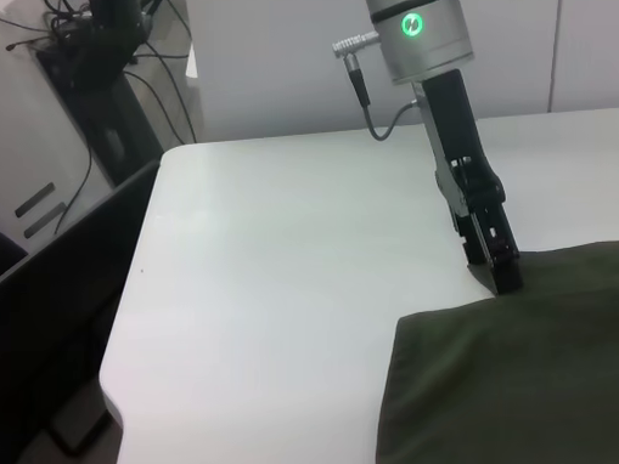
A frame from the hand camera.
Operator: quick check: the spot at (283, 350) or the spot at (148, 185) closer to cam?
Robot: The spot at (283, 350).
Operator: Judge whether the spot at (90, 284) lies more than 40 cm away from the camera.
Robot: Yes.
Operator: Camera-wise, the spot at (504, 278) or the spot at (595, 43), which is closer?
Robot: The spot at (504, 278).
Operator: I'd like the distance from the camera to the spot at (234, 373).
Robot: Around 47.4 cm.
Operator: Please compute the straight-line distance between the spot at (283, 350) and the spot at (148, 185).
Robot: Around 32.5 cm.
